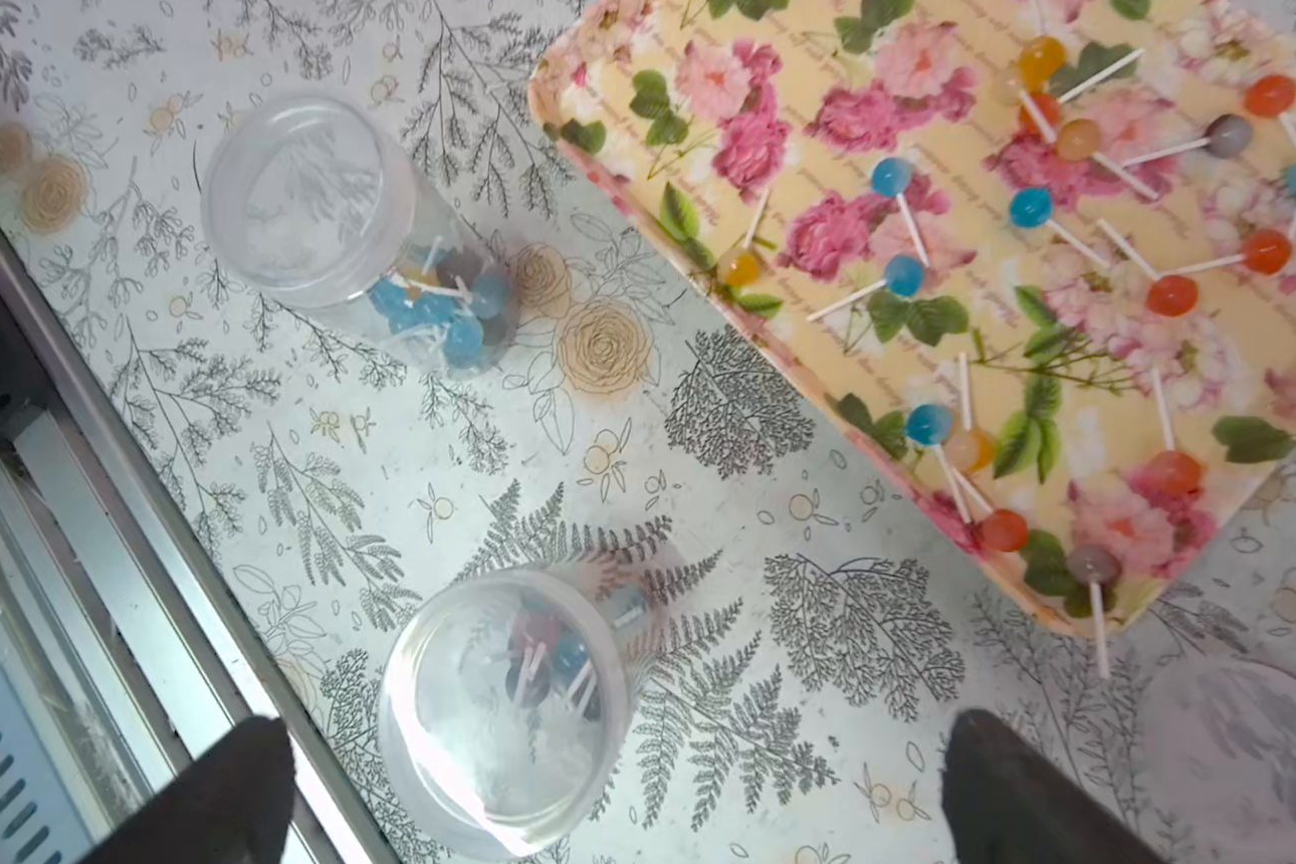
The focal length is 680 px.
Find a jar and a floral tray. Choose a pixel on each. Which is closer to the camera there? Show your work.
Jar: at (326, 221), depth: about 17.8 cm
Floral tray: at (815, 32), depth: about 29.1 cm
Compare the depths: 17.8 < 29.1
Answer: jar
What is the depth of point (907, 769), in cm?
23.9
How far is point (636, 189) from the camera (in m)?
0.29
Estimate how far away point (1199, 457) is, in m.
0.24
